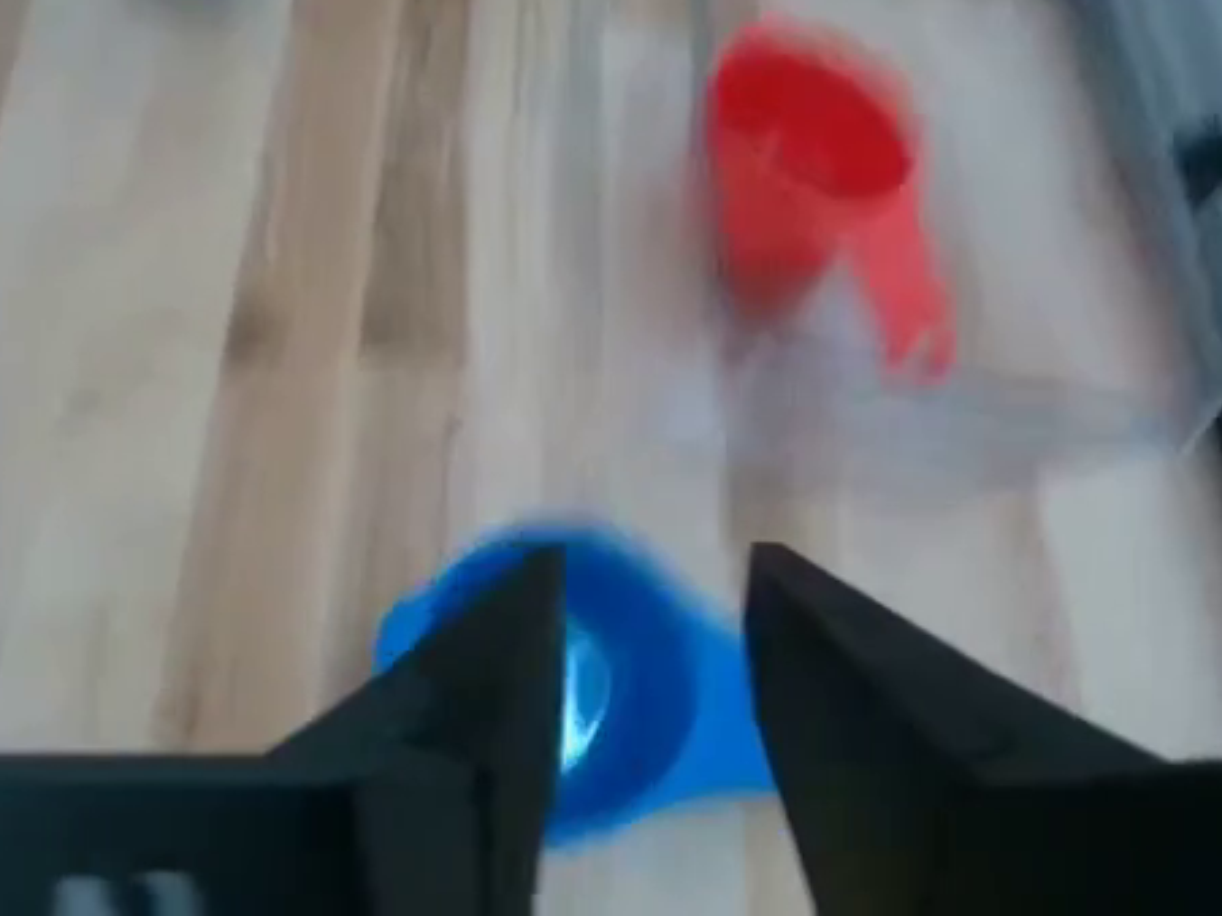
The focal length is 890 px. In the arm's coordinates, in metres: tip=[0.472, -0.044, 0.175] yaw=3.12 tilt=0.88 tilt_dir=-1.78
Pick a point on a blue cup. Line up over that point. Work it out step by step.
Blue cup: pixel (659, 730)
Spot straight below the gripper: (488, 772)
Offset right in the picture ≈ 0.042 m
Offset up in the picture ≈ 0.009 m
Picture right, in the arm's axes = (cos(yaw), sin(yaw)) = (cos(3.12), sin(3.12)) = (-1.000, 0.022)
Picture up, in the arm's axes = (-sin(yaw), cos(yaw)) = (-0.022, -1.000)
Move = offset right × picture right + offset up × picture up = 0.042 × (-1.000, 0.022) + 0.009 × (-0.022, -1.000) = (-0.042, -0.008) m
Target = tip + move = (0.472, -0.044) + (-0.042, -0.008) = (0.430, -0.052) m
Length of the move = √((-0.042)² + (-0.008)²) = 0.043 m
Lined up already (within 0.02 m)? 0.043 ≥ 0.02, so no
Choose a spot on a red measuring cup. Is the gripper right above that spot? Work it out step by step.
Red measuring cup: pixel (811, 128)
Spot straight below the gripper: (488, 772)
Offset right in the picture ≈ 0.114 m
Offset up in the picture ≈ 0.248 m
Picture right, in the arm's axes = (cos(yaw), sin(yaw)) = (cos(3.12), sin(3.12)) = (-1.000, 0.022)
Picture up, in the arm's axes = (-sin(yaw), cos(yaw)) = (-0.022, -1.000)
Move = offset right × picture right + offset up × picture up = 0.114 × (-1.000, 0.022) + 0.248 × (-0.022, -1.000) = (-0.119, -0.245) m
Target = tip + move = (0.472, -0.044) + (-0.119, -0.245) = (0.353, -0.289) m
Length of the move = √((-0.119)² + (-0.245)²) = 0.272 m
Lined up (within 0.02 m)? 0.272 ≥ 0.02, so no
